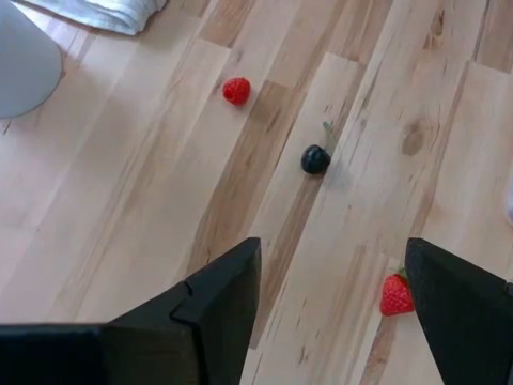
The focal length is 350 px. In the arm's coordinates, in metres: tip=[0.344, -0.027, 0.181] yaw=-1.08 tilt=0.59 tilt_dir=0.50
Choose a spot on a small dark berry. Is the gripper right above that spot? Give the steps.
Small dark berry: pixel (314, 156)
Where the gripper would land: (323, 273)
Error right in the picture: about -0.008 m
Error up in the picture: about 0.098 m
Picture right, in the arm's axes = (cos(yaw), sin(yaw)) = (cos(-1.08), sin(-1.08)) = (0.471, -0.882)
Picture up, in the arm's axes = (-sin(yaw), cos(yaw)) = (0.882, 0.471)
Move = error right * picture right + error up * picture up = -0.008 * (0.471, -0.882) + 0.098 * (0.882, 0.471) = (0.083, 0.053) m
Target = tip + move = (0.344, -0.027) + (0.083, 0.053) = (0.427, 0.026) m
Distance to move = sqrt(0.083^2 + 0.053^2) = 0.098 m
Lined up (within 0.02 m)? 0.098 >= 0.02, so no
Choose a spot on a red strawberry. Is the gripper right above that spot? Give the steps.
Red strawberry: pixel (395, 299)
Where the gripper would land: (323, 273)
Error right in the picture: about 0.056 m
Error up in the picture: about -0.021 m
Picture right, in the arm's axes = (cos(yaw), sin(yaw)) = (cos(-1.08), sin(-1.08)) = (0.471, -0.882)
Picture up, in the arm's axes = (-sin(yaw), cos(yaw)) = (0.882, 0.471)
Move = error right * picture right + error up * picture up = 0.056 * (0.471, -0.882) + (-0.021) * (0.882, 0.471) = (0.008, -0.059) m
Target = tip + move = (0.344, -0.027) + (0.008, -0.059) = (0.352, -0.086) m
Distance to move = sqrt(0.008^2 + (-0.059)^2) = 0.060 m
Lined up (within 0.02 m)? 0.060 >= 0.02, so no
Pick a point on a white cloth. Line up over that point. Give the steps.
White cloth: pixel (120, 16)
Where the gripper would land: (323, 273)
Error right in the picture: about -0.192 m
Error up in the picture: about 0.239 m
Picture right, in the arm's axes = (cos(yaw), sin(yaw)) = (cos(-1.08), sin(-1.08)) = (0.471, -0.882)
Picture up, in the arm's axes = (-sin(yaw), cos(yaw)) = (0.882, 0.471)
Move = error right * picture right + error up * picture up = -0.192 * (0.471, -0.882) + 0.239 * (0.882, 0.471) = (0.120, 0.282) m
Target = tip + move = (0.344, -0.027) + (0.120, 0.282) = (0.464, 0.255) m
Distance to move = sqrt(0.120^2 + 0.282^2) = 0.306 m
Already lined up (within 0.02 m)? 0.306 >= 0.02, so no
